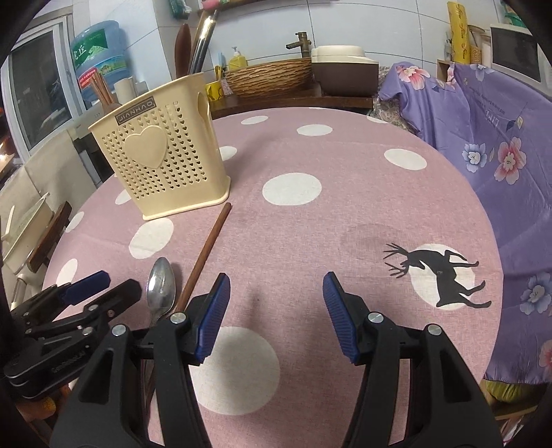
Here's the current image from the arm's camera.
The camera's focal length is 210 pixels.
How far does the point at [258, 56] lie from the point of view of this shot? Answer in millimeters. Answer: 884 mm
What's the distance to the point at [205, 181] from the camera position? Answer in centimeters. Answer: 23.2 cm
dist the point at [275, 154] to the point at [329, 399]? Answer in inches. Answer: 12.5 in
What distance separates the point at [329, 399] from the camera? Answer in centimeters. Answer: 9.4 cm
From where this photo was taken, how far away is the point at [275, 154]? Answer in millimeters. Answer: 324 mm
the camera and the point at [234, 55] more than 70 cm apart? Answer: Yes
